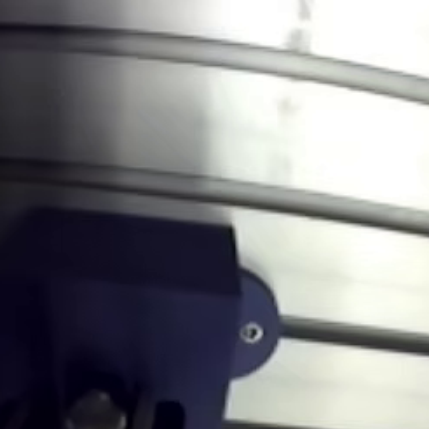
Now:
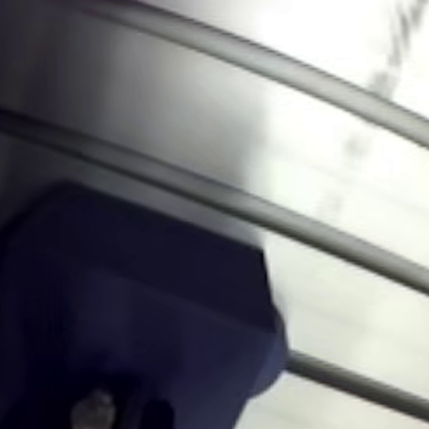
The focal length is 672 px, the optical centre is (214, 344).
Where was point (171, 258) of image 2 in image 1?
[135, 252]
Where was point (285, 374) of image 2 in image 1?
[282, 340]
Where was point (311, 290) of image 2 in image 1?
[289, 253]
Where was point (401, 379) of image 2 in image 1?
[398, 320]
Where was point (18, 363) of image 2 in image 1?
[12, 379]
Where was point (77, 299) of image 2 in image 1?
[50, 306]
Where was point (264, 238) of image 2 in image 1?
[232, 215]
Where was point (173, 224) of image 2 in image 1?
[137, 221]
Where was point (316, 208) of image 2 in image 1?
[270, 174]
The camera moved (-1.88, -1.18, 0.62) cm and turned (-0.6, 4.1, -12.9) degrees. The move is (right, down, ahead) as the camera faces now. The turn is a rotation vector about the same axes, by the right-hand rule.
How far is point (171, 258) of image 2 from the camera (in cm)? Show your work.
Match in image 1: (135, 252)
Lens distortion: small
Corrected for the turn = (135, 252) rotated by (0.6, -4.1, 12.9) degrees = (110, 223)
Shift in x = 110 − 171 = -61 px
Pixels from centre = 110 − 214 = -104 px
Depth = (focal length × move right − pixels from centre × move ahead) / shift = (672 × (-1.88) − (-104) × 0.62) / (-61) = (-1263.36 − (-64.48)) / (-61) = -1198.88 / (-61) = 19.7 cm
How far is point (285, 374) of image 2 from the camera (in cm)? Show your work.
Match in image 1: (282, 340)
Lens distortion: small
Corrected for the turn = (282, 340) rotated by (0.6, -4.1, 12.9) degrees = (234, 343)
Shift in x = 234 − 285 = -51 px
Pixels from centre = 234 − 214 = 20 px
Depth = (focal length × move right − pixels from centre × move ahead) / shift = (672 × (-1.88) − 20 × 0.62) / (-51) = (-1263.36 − 12.4) / (-51) = -1275.76 / (-51) = 25.0 cm
